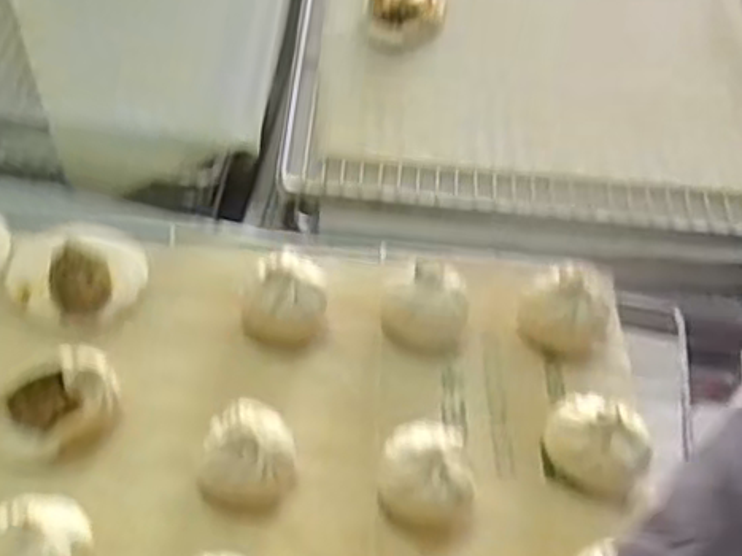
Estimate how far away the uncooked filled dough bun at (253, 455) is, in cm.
57.1
